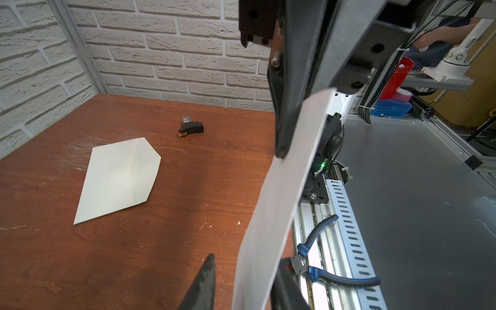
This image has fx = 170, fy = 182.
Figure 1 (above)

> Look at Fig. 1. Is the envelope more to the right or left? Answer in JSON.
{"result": "left"}
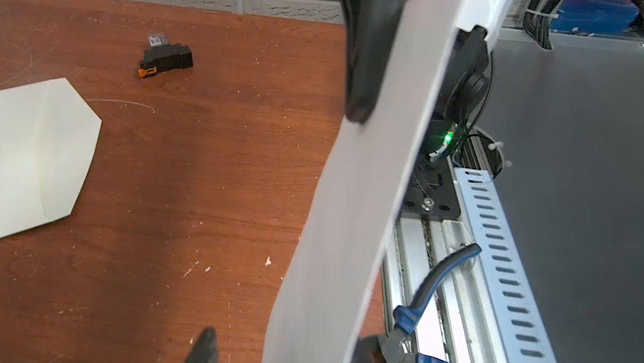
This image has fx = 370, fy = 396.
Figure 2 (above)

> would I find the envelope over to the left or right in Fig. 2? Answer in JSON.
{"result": "left"}
